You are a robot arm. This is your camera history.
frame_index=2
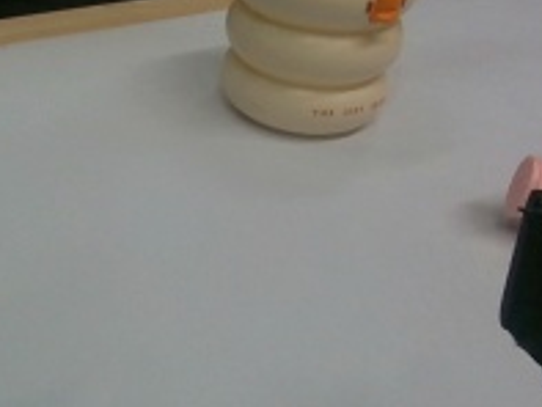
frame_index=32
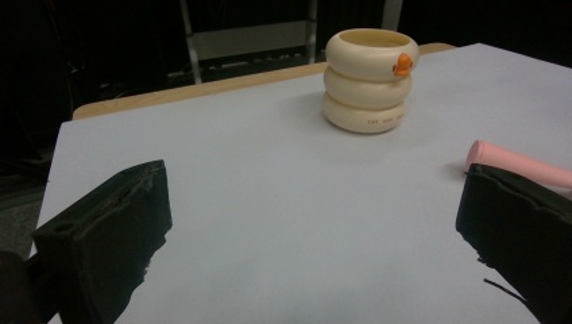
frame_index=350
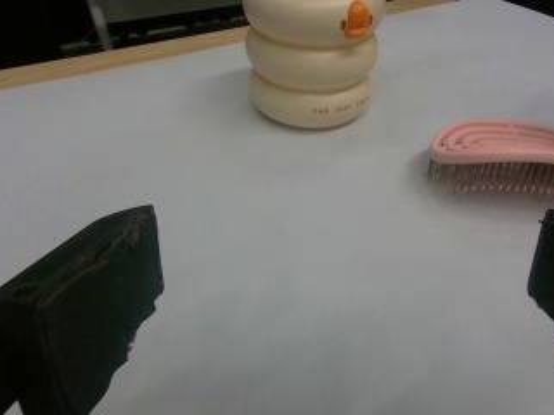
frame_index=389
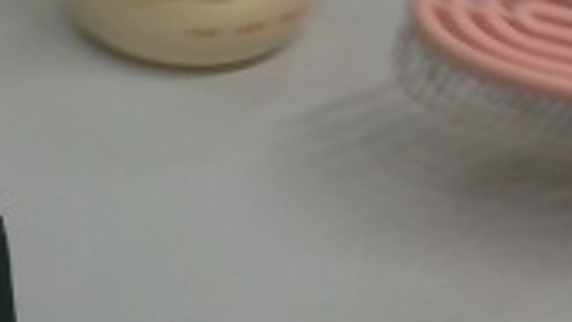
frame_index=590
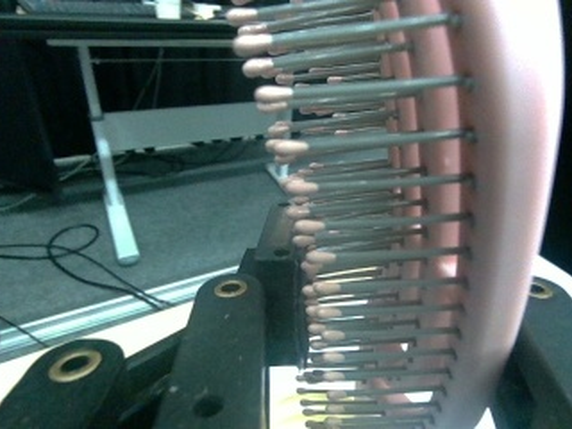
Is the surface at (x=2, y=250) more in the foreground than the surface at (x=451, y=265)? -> No.
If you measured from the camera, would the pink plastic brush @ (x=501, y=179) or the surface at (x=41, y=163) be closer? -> The pink plastic brush @ (x=501, y=179) is nearer the lens.
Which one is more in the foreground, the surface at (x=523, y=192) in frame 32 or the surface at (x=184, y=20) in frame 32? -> The surface at (x=523, y=192) in frame 32 is closer to the camera.
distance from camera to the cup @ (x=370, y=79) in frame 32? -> Depth: 30.6 centimetres.
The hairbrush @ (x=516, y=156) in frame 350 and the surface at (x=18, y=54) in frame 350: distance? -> ~179.1 centimetres
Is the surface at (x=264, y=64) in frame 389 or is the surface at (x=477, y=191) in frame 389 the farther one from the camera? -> The surface at (x=264, y=64) in frame 389, by depth.
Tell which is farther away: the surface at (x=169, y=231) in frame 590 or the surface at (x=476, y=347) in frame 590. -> The surface at (x=169, y=231) in frame 590 is the farther one.
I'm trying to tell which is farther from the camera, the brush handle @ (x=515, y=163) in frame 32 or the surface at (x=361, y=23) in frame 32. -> I'd go with the surface at (x=361, y=23) in frame 32.
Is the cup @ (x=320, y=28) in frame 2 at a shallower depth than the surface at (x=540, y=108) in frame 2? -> Yes.
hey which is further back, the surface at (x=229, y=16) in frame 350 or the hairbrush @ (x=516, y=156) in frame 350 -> The surface at (x=229, y=16) in frame 350 is further.
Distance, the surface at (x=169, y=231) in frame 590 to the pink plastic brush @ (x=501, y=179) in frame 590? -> Around 156.0 centimetres, point to point.
